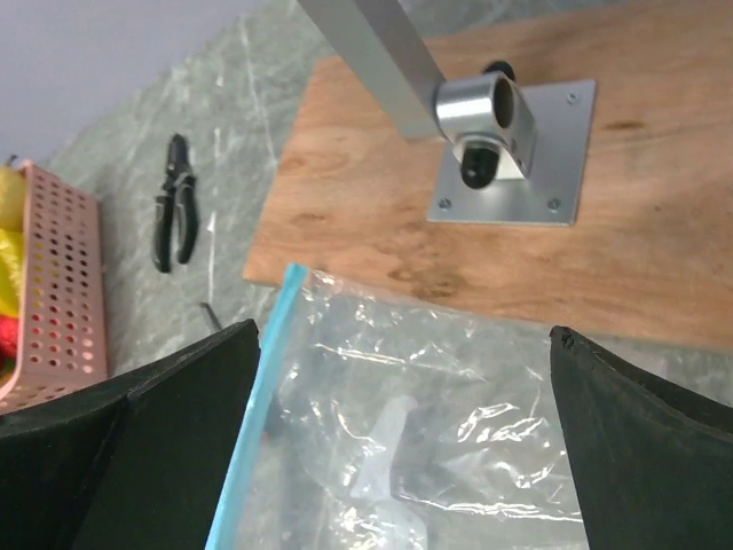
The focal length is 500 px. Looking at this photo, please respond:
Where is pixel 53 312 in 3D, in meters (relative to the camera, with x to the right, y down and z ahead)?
(-0.297, 0.036, 0.506)

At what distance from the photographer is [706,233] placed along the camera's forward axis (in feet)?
0.778

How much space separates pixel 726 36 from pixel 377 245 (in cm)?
25.0

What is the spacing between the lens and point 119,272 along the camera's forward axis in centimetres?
57.5

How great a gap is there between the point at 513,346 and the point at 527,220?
0.077 metres

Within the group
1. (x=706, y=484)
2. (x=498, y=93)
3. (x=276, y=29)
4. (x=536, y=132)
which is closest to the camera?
(x=706, y=484)

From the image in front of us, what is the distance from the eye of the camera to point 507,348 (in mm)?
293

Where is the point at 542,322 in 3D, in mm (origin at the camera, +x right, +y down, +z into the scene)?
(100, 27, 274)

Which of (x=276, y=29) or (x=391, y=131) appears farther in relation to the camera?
(x=276, y=29)

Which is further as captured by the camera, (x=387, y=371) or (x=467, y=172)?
(x=387, y=371)

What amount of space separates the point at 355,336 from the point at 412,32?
0.664 ft

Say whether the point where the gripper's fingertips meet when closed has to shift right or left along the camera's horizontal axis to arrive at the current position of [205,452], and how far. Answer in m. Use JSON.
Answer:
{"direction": "left", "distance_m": 0.047}

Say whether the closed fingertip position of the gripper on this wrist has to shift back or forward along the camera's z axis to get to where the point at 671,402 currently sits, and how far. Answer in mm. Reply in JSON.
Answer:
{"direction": "back", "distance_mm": 68}

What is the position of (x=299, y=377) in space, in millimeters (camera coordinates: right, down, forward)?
(-49, 77, 379)

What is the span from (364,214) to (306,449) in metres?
0.174

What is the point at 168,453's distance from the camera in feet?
0.338

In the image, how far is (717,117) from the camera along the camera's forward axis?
0.251 m

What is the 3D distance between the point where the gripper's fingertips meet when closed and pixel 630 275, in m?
0.169

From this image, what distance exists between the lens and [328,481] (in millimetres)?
335

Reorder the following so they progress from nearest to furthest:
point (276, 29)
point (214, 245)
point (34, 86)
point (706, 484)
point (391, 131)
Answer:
point (706, 484), point (391, 131), point (214, 245), point (276, 29), point (34, 86)

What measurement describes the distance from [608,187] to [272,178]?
0.308m

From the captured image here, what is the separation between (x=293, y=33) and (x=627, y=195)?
1.352 ft

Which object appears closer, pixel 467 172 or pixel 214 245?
pixel 467 172

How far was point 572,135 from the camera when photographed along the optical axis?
0.968ft

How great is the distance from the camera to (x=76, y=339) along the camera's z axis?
0.507 m

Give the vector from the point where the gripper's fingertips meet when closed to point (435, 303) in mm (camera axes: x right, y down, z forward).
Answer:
(35, 0, 170)

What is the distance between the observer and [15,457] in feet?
0.218
